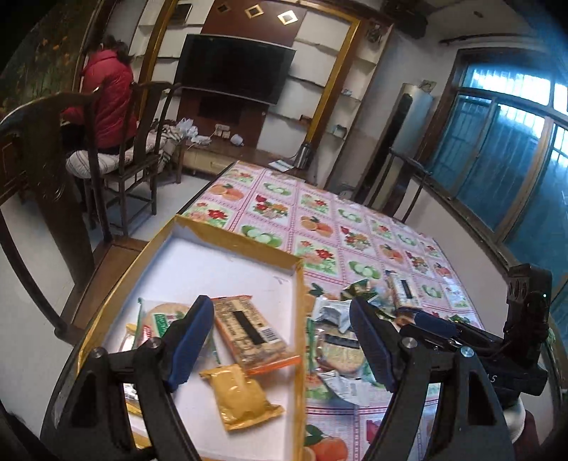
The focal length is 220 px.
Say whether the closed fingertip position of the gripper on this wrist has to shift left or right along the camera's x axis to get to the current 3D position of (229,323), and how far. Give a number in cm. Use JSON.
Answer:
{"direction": "left", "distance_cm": 5.9}

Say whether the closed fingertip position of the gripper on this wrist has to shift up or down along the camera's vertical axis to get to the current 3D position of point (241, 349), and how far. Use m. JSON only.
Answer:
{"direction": "down", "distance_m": 0.076}

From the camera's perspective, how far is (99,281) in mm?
464

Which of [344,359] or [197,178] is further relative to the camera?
[197,178]

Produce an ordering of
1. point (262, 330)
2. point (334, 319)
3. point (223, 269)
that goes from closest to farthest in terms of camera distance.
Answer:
point (262, 330)
point (334, 319)
point (223, 269)

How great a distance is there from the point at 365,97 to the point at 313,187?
184.4 cm

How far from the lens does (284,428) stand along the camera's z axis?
0.577 feet

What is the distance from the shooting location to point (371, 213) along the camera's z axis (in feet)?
2.431

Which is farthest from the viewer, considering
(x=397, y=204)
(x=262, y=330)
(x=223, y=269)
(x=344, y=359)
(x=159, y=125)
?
(x=397, y=204)

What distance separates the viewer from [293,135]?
7.427ft

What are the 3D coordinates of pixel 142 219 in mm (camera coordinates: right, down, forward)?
(-1028, -154, 1383)

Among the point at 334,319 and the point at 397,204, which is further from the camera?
the point at 397,204

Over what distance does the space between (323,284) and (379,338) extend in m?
0.322

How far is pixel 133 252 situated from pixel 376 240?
0.765 meters

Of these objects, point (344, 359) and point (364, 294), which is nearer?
point (344, 359)

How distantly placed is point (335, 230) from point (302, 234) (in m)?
0.118

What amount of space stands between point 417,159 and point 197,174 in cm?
233.5

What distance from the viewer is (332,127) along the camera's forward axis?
82.42 inches

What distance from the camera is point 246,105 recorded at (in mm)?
2058

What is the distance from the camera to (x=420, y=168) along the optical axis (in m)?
1.406

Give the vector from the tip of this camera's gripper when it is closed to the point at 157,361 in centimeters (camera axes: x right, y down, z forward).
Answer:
(-4.4, 0.9, -7.0)

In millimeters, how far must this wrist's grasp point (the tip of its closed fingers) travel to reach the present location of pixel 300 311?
168

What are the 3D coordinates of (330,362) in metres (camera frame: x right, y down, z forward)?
(0.065, 0.162, 0.252)

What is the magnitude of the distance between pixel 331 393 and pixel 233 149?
232.6cm

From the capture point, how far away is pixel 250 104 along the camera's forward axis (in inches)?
80.61

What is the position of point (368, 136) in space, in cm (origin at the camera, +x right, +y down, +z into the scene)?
(95.4, -114.2, 208.6)

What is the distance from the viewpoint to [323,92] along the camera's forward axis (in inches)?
75.49
